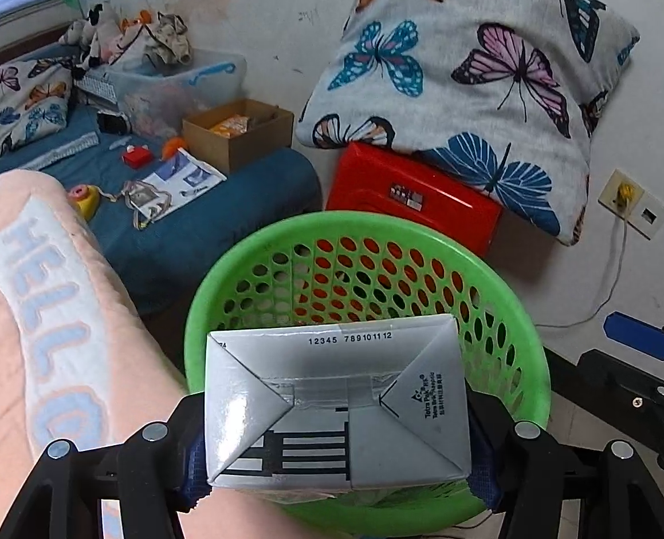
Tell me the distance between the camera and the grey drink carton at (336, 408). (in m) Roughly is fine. about 0.08 m
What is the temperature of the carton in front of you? Can't tell from the photo.
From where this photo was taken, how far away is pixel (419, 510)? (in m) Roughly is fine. about 0.15 m
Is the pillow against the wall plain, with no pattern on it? No, the pillow has butterflies printed on it.
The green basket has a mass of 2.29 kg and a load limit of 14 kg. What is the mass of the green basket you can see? The green basket has a mass of 2.29 kg.
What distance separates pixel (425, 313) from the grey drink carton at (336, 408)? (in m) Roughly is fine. about 0.30 m
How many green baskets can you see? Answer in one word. One
